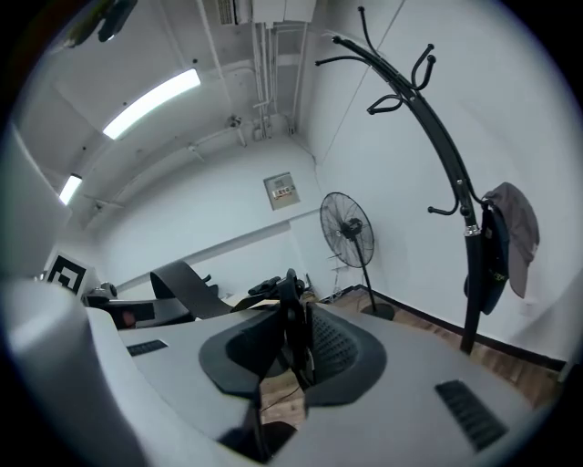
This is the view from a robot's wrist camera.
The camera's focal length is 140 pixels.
Quick one: depth of the standing fan at (346, 229)? 1.39 m
Please tell me the depth of the white wall at (392, 165) as seen from the camera. 0.93 m
What is the distance between the standing fan at (346, 229) and the white wall at (392, 165), measured point to point? 0.74 m
Work out which of the spot at (230, 152) and the spot at (374, 205) is closer to the camera. The spot at (374, 205)
The spot at (263, 257) closer than the spot at (346, 191)? Reply YES or NO. NO
i need the depth for the spot at (239, 238) 2.26 m
